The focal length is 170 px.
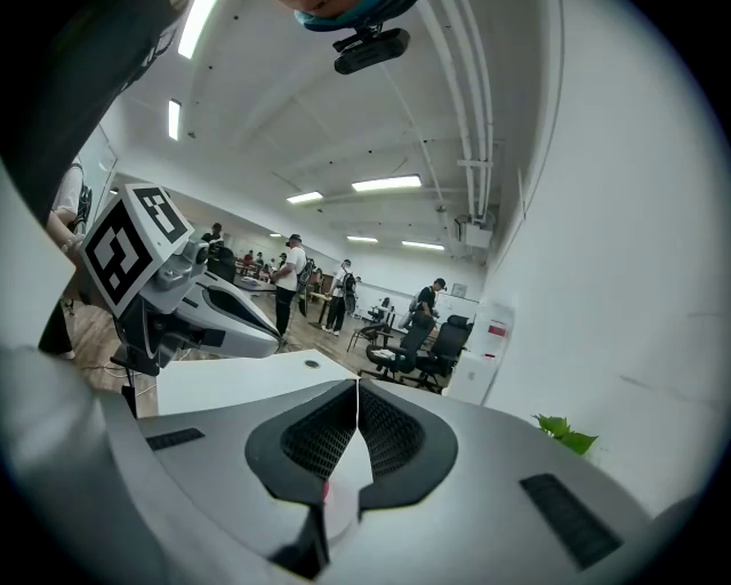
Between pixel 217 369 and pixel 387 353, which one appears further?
pixel 387 353

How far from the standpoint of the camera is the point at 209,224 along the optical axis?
3753 millimetres

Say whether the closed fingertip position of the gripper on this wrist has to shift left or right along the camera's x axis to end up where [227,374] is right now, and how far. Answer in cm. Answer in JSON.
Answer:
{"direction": "left", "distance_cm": 37.5}

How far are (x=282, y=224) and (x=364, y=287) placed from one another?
3080mm

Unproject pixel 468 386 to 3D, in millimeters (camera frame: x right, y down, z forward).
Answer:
(794, 707, 1099)

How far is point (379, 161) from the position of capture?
2714mm

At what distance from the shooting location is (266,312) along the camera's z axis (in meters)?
3.55

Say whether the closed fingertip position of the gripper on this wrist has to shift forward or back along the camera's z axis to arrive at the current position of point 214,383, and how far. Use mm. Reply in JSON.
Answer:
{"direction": "forward", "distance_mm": 220}

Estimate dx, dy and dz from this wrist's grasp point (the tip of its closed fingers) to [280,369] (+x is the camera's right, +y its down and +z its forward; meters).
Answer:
(-0.271, 0.199, 0.408)

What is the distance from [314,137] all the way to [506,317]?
3.79 meters

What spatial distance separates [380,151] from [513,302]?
9.818 ft

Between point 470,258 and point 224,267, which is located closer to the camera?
point 224,267

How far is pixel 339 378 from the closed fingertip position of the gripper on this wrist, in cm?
54.3

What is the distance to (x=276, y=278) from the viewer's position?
2343 millimetres

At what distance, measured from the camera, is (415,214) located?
3926 millimetres

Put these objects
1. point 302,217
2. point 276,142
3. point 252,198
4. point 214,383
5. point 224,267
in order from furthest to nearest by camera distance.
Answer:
point 302,217 > point 252,198 > point 276,142 > point 224,267 > point 214,383

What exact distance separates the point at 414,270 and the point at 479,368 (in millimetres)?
3941

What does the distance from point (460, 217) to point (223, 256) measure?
377.5 cm

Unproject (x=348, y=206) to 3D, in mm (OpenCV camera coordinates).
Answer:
(-420, -2420, 4464)

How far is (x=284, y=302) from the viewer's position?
2459 mm

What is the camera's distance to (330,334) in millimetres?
3539

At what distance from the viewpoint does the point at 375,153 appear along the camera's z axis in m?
2.55

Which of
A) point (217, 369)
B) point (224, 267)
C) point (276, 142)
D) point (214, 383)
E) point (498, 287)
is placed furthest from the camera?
point (276, 142)

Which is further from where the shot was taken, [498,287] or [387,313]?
[387,313]

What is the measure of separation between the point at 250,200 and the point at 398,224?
13.478 ft

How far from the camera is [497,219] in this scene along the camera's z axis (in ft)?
8.88

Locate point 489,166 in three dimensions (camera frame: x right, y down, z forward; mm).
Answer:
(1299, -1323, 1312)
